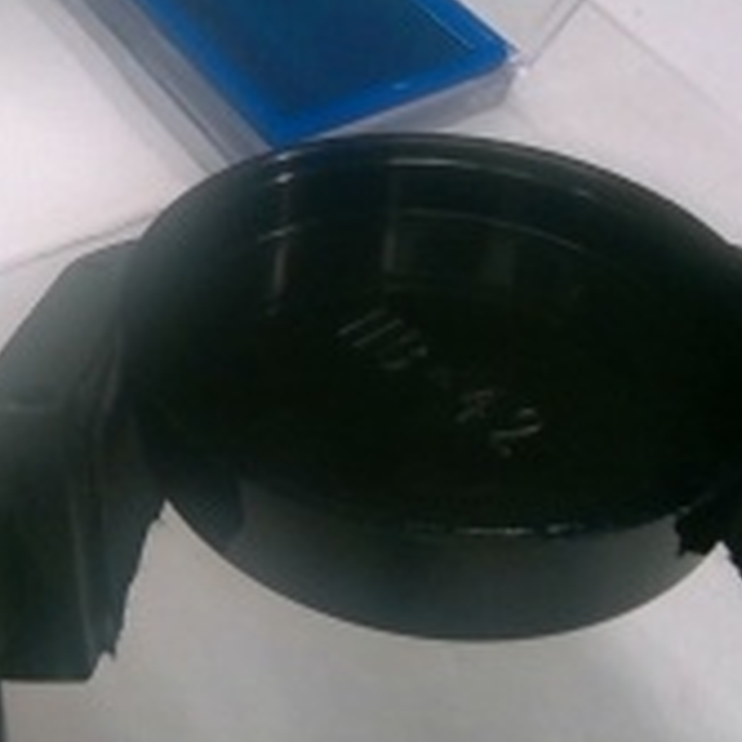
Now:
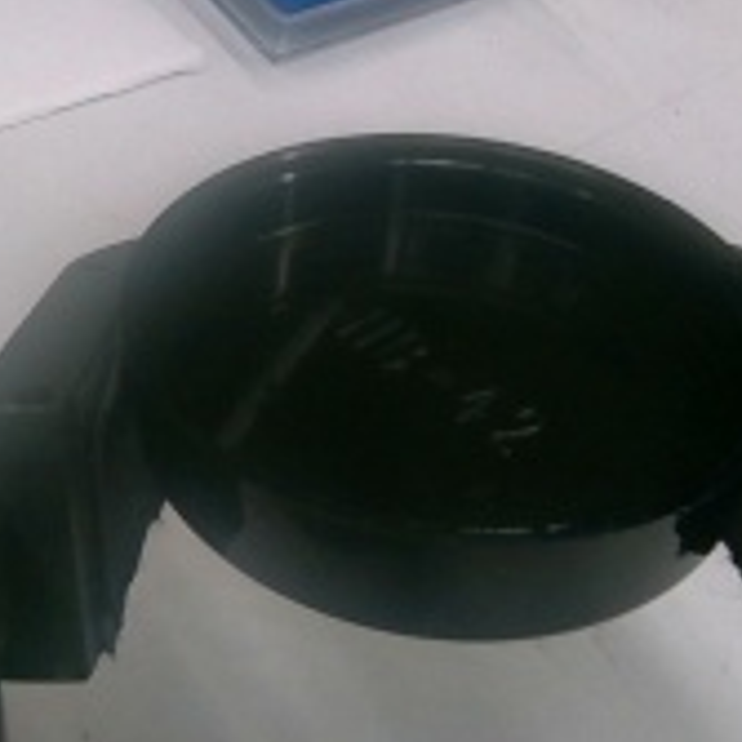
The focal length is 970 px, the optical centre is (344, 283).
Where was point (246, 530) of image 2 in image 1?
on the gripper
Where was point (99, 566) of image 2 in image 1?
on the gripper
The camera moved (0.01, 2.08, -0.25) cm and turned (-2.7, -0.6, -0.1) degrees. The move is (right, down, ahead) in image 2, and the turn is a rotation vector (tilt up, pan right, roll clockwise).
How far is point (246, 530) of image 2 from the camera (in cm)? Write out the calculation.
Same point in image 1: it moves with the camera, so can't triangulate
Depth ≈ 7.7 cm
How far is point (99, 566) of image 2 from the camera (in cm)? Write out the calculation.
Same point in image 1: it moves with the camera, so can't triangulate
Depth ≈ 7.5 cm
